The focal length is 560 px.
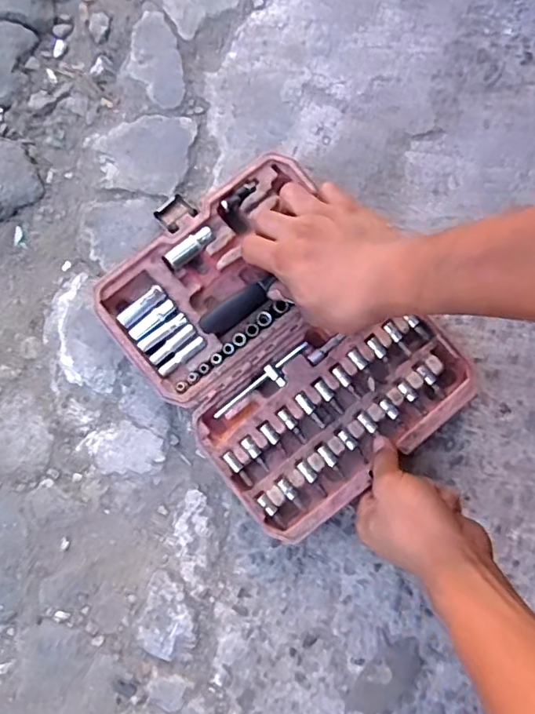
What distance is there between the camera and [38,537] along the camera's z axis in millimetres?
541

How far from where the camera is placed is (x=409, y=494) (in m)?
0.430

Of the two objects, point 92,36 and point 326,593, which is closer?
point 326,593

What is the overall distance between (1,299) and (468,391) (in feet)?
1.579

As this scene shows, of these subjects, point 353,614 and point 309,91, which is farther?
point 309,91

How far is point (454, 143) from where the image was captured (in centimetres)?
58.9

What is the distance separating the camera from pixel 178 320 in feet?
1.738

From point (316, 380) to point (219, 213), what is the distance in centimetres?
19.0

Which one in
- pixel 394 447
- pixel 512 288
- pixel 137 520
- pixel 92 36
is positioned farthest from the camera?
pixel 92 36

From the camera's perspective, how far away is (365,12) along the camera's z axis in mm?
611

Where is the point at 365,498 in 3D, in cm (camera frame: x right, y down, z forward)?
(8.7, 12.5, 49.4)

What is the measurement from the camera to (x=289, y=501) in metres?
0.509

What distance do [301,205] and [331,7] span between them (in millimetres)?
300

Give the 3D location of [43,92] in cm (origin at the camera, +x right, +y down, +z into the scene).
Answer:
(-24.8, -29.4, 61.9)

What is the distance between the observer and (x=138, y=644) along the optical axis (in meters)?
0.532

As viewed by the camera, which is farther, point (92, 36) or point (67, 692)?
point (92, 36)

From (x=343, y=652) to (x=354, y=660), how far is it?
1.2 cm

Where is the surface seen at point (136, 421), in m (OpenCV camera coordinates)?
(-0.129, 0.064, 0.551)

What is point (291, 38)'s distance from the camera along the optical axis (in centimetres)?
60.6

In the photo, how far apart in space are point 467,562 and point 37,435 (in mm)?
408

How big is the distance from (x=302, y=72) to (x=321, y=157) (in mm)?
98

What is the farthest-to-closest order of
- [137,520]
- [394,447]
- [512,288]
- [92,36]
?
1. [92,36]
2. [137,520]
3. [394,447]
4. [512,288]

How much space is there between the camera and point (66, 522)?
54.4 centimetres
